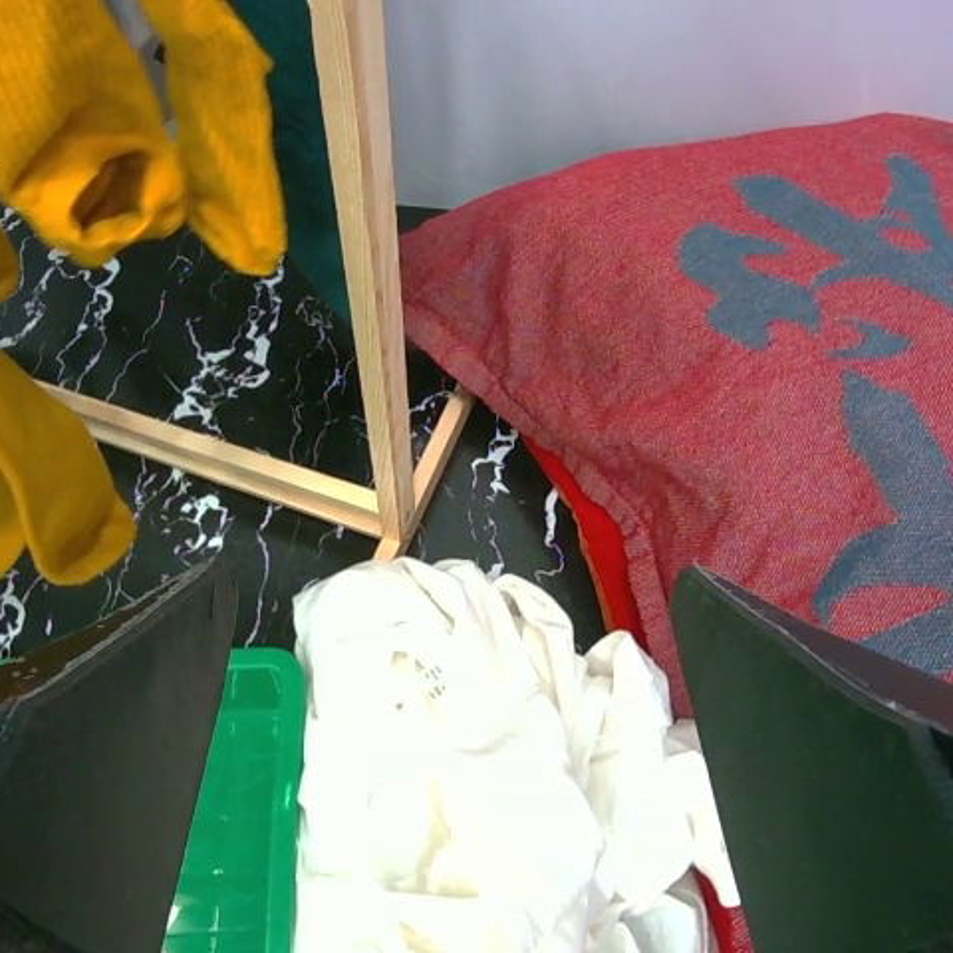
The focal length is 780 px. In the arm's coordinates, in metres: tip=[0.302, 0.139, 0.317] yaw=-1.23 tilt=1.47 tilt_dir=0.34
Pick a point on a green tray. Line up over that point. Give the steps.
Green tray: pixel (237, 884)
Going straight down, the gripper lands at: (458, 813)
Gap right in the image ~ -0.114 m
Gap up in the image ~ -0.015 m
Image right, in the arm's axes = (cos(yaw), sin(yaw)) = (cos(-1.23), sin(-1.23)) = (0.334, -0.942)
Image up, in the arm's axes = (-sin(yaw), cos(yaw)) = (0.942, 0.334)
Move = gap right * image right + gap up * image up = -0.114 * (0.334, -0.942) + (-0.015) * (0.942, 0.334) = (-0.052, 0.102) m
New position = tip + move = (0.302, 0.139) + (-0.052, 0.102) = (0.250, 0.241) m
Length of the move = sqrt((-0.052)**2 + 0.102**2) = 0.114 m
Already lined up (within 0.02 m)? 0.114 >= 0.02, so no
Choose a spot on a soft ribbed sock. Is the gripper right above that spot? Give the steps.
Soft ribbed sock: pixel (46, 78)
Going straight down, the gripper lands at: (458, 813)
Gap right in the image ~ -0.116 m
Gap up in the image ~ 0.157 m
Image right, in the arm's axes = (cos(yaw), sin(yaw)) = (cos(-1.23), sin(-1.23)) = (0.334, -0.942)
Image up, in the arm's axes = (-sin(yaw), cos(yaw)) = (0.942, 0.334)
Move = gap right * image right + gap up * image up = -0.116 * (0.334, -0.942) + 0.157 * (0.942, 0.334) = (0.109, 0.162) m
New position = tip + move = (0.302, 0.139) + (0.109, 0.162) = (0.411, 0.301) m
Length of the move = sqrt(0.109**2 + 0.162**2) = 0.195 m
Lined up (within 0.02 m)? 0.195 >= 0.02, so no
